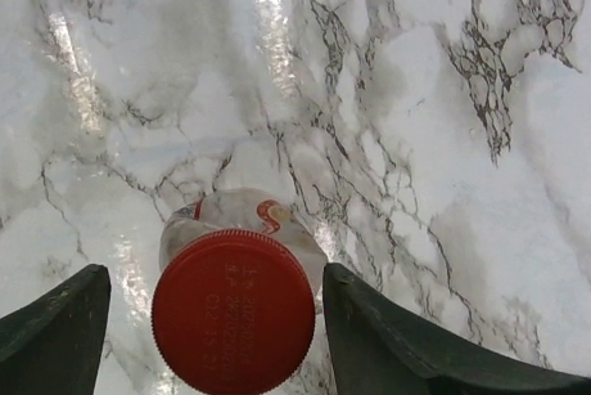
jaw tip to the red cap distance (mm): 31
